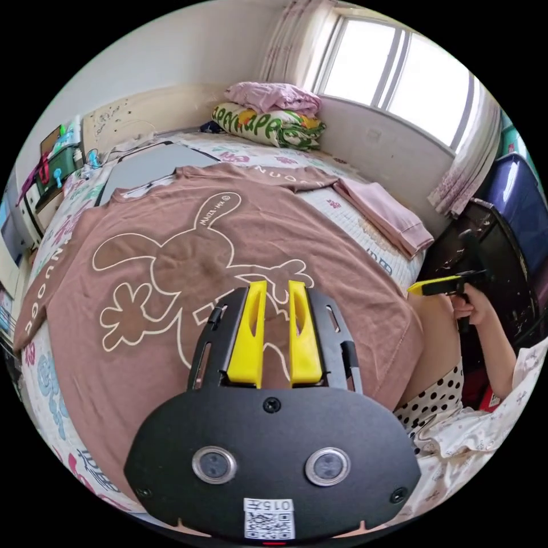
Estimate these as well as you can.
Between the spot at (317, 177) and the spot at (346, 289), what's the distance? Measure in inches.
approx. 24.7 in
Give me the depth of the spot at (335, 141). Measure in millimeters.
approx. 1107 mm
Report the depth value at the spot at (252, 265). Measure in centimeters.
approx. 26.6 cm
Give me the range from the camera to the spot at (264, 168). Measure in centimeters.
approx. 60.2 cm
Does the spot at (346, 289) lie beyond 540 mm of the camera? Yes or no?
no
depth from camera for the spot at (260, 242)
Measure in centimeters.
approx. 29.8 cm
